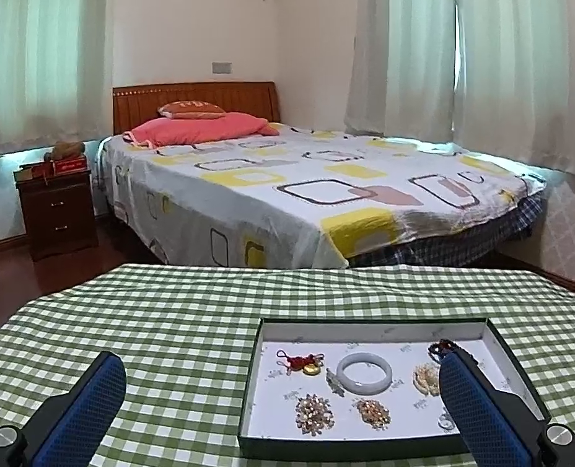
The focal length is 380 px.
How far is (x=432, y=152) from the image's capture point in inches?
75.16

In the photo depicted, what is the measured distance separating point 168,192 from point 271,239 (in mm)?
623

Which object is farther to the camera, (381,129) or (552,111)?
(381,129)

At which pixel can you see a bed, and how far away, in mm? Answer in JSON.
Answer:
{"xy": [315, 184], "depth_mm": 1091}

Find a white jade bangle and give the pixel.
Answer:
(365, 373)

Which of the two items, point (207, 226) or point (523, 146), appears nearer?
point (207, 226)

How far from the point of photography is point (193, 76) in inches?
104.02

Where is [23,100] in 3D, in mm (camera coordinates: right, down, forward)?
(-1606, -832, 1829)

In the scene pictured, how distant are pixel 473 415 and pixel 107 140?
99.06 inches

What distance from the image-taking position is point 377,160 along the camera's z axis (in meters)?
1.56

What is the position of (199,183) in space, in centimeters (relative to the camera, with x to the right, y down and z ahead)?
(-27.1, -15.8, 116.0)

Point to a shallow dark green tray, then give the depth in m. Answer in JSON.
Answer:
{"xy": [346, 448], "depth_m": 0.308}

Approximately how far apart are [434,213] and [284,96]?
2.32 meters

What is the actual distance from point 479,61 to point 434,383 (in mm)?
1793

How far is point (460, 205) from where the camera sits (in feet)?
3.77

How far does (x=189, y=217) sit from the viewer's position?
3.998 feet

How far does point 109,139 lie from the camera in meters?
2.22

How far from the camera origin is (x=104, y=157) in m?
2.12

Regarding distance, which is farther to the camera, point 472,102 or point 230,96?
point 230,96

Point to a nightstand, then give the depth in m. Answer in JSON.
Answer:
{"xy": [57, 209], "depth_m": 1.922}

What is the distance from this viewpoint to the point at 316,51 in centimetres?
262.7
